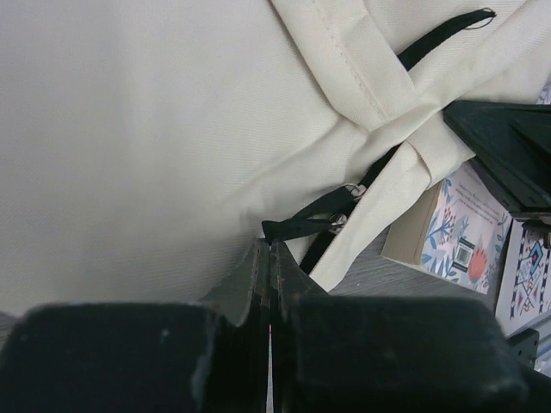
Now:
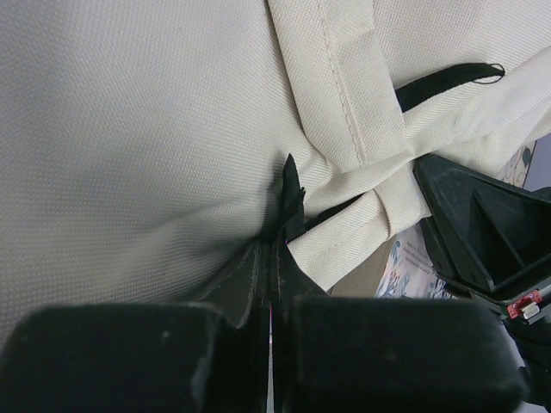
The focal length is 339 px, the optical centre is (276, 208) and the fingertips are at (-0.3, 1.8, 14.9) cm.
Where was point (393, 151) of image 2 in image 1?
[409, 105]
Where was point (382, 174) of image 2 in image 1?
[410, 126]
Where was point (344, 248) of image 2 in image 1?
[392, 195]
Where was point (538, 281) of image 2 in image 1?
out of view
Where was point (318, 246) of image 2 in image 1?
[369, 193]
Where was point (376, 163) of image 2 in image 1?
[398, 118]
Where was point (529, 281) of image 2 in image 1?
out of view
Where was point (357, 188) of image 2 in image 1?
[390, 141]
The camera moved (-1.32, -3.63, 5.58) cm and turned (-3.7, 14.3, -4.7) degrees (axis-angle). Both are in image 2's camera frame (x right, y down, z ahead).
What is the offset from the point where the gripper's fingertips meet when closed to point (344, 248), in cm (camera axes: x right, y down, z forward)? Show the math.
In image 1: (392, 195)
Lens distortion: small
Without the rotation = (392, 195) rotated by (3.7, -14.3, 4.7) degrees = (305, 180)
Disparity in y = 180 - 248 = -68 px
Pixels from centre = 180 - 208 = -28 px
Depth = (focal length * move down - pixels from centre * move ahead) / disparity = (339 * (-3.63) - (-28) * 5.58) / (-68) = (-1230.57 - (-156.24)) / (-68) = -1074.33 / (-68) = 15.8 cm
Right of the camera = (x - centre x) * depth / focal length = (344 - 276) * 15.8 / 339 = 3.2 cm
Down from the camera = (y - centre y) * depth / focal length = (248 - 208) * 15.8 / 339 = 1.9 cm
Offset = (right, down, depth) - fingertips = (3.2, 1.9, 15.8) - (-0.3, 1.8, 14.9) = (3.5, 0.1, 0.9) cm
If I closed now, would that point be between the fingertips? maybe
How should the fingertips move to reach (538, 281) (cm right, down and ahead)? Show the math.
In image 1: out of view, so can't triangulate
Estimated depth ~ 17.3 cm
Right of the camera ~ 13.6 cm
Down from the camera ~ 3.8 cm
Offset = (right, down, depth) - fingertips = (13.6, 3.8, 17.3) - (-0.3, 1.8, 14.9) = (13.9, 2.0, 2.4) cm
If I closed now, would that point be between the fingertips? no
